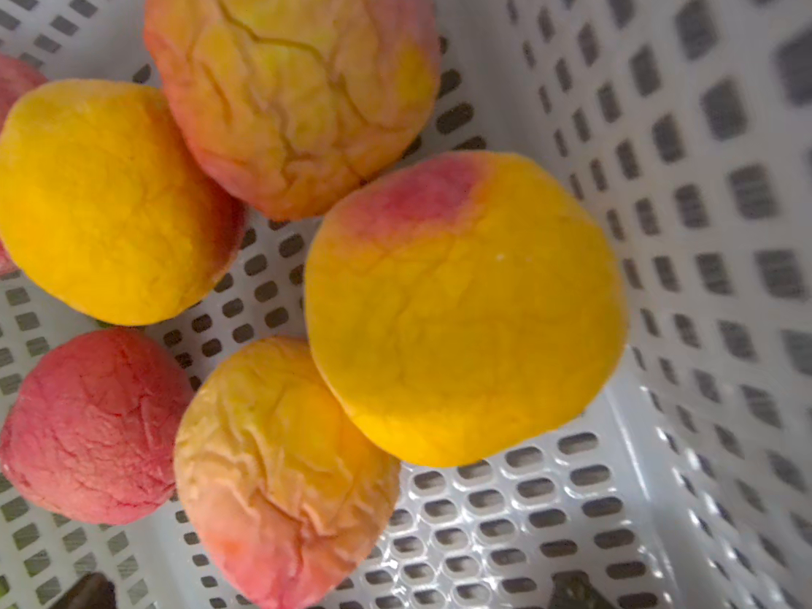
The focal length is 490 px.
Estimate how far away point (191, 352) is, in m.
0.194
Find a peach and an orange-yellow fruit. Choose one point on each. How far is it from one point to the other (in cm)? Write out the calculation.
Peach: at (291, 35), depth ≈ 9.0 cm
Orange-yellow fruit: at (466, 293), depth ≈ 8.7 cm
Offset in the image plane ≈ 5.4 cm
Depth offset = 9.0 - 8.7 = 0.3 cm
Distance = sqrt(offset in the image plane^2 + depth offset^2) = sqrt(5.4^2 + 0.3^2) = 5.4 cm
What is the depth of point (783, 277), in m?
0.061
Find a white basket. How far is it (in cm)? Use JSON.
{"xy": [777, 60], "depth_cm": 5.1}
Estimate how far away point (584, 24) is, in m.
0.087
